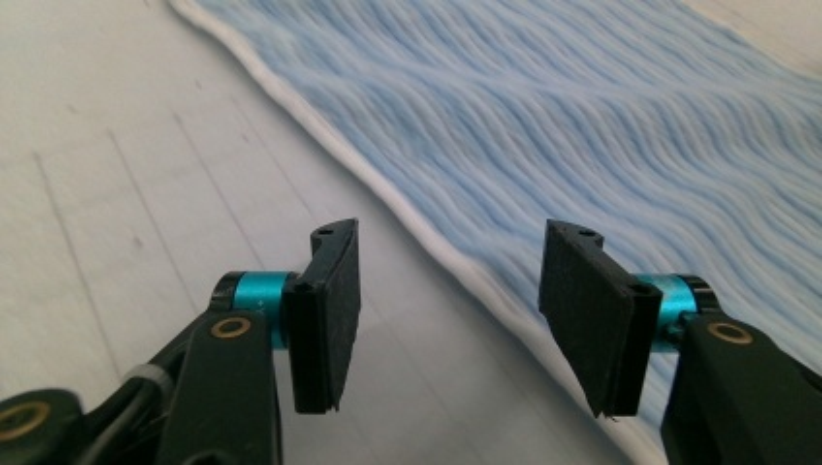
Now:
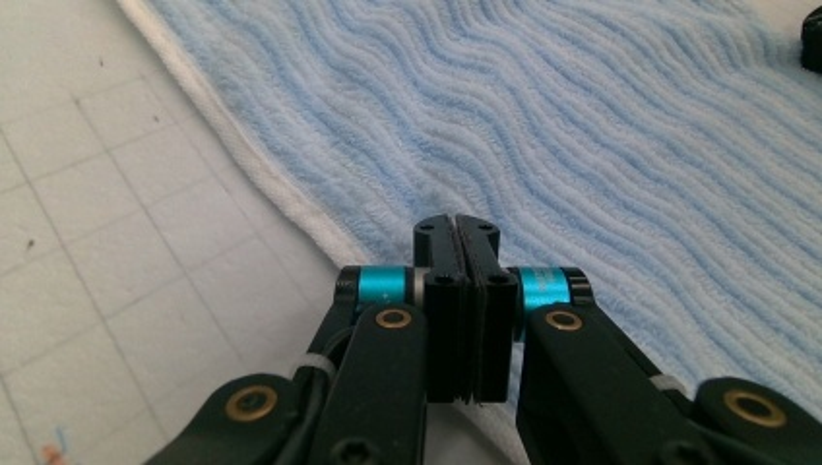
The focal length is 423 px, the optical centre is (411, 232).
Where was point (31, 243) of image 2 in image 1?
[139, 242]
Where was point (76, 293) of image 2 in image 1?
[175, 289]
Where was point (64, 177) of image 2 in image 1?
[166, 184]
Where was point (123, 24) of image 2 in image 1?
[216, 50]
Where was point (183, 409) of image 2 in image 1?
hidden
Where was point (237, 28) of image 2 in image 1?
[315, 59]
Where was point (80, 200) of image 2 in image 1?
[179, 206]
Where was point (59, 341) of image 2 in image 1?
[160, 331]
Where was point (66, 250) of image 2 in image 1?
[167, 250]
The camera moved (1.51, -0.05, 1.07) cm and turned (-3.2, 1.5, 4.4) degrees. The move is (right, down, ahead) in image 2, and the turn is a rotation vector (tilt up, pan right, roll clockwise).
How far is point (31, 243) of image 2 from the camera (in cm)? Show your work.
Match in image 1: (139, 242)
Lens distortion: small
Without the rotation = (139, 242) rotated by (3.2, -1.5, -4.4) degrees = (124, 240)
Shift in x = 124 - 31 = 93 px
Pixels from centre = 124 - 411 = -287 px
Depth = (focal length · move right - pixels from centre · move ahead) / shift = (423 · 1.51 - (-287) · 1.07) / 93 = (638.73 - (-307.09)) / 93 = 945.82 / 93 = 10.2 cm
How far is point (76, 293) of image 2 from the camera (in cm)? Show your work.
Match in image 1: (175, 289)
Lens distortion: small
Without the rotation = (175, 289) rotated by (3.2, -1.5, -4.4) degrees = (166, 284)
Shift in x = 166 - 76 = 90 px
Pixels from centre = 166 - 411 = -245 px
Depth = (focal length · move right - pixels from centre · move ahead) / shift = (423 · 1.51 - (-245) · 1.07) / 90 = (638.73 - (-262.15)) / 90 = 900.88 / 90 = 10.0 cm
